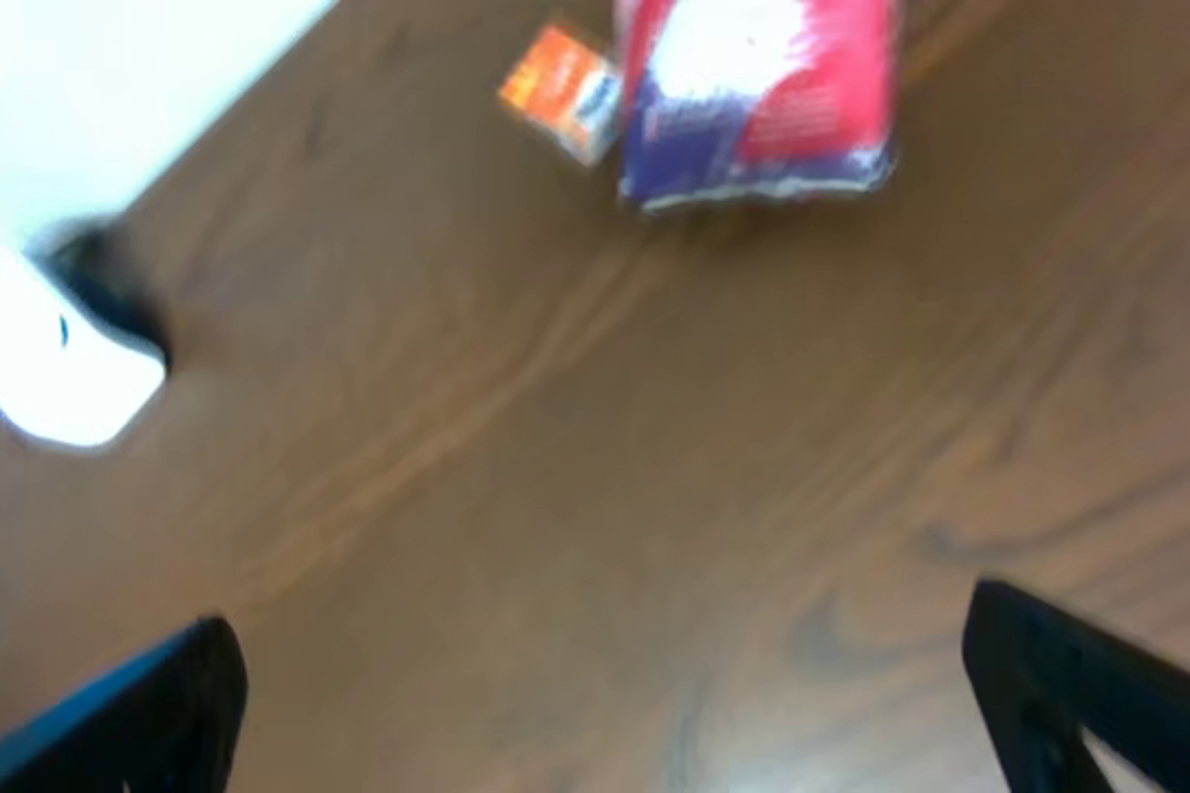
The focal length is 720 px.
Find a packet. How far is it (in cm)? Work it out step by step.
Location: (756, 75)
Edges: (624, 105), (891, 105)
Size in pixels = 891 − 624 = 267 px
True size ≈ 13.1 cm
Distance = focal length × true size / size in pixels = 720 × 13.1 / 267 = 35.3 cm
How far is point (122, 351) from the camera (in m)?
0.488
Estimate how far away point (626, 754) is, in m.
0.367
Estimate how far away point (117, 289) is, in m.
0.563
